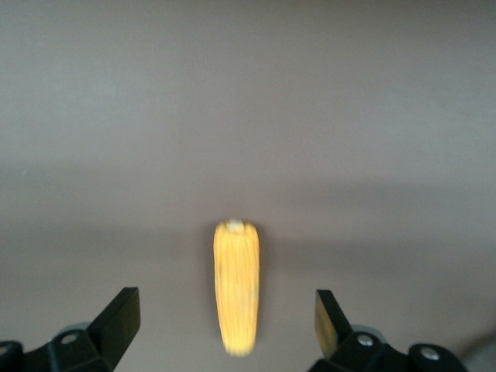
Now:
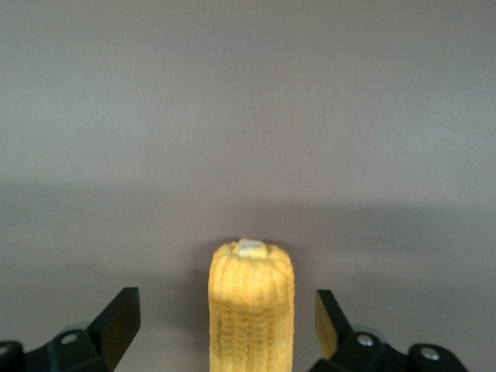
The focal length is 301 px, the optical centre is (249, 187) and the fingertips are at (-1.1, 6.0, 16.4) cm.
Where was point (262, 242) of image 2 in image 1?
[240, 222]
